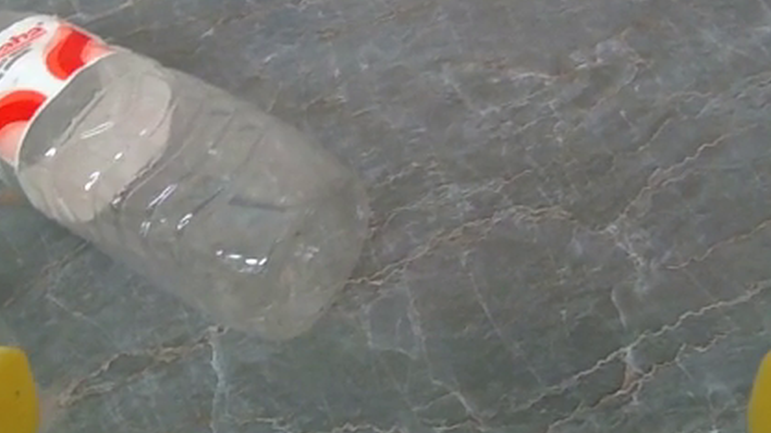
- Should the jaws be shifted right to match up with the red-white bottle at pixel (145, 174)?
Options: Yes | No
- No
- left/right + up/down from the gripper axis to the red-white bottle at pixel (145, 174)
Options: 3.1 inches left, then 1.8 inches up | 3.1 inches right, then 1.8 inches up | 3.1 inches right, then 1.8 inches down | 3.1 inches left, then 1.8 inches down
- 3.1 inches left, then 1.8 inches down
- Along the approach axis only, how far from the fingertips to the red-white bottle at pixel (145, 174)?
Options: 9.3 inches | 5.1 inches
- 5.1 inches
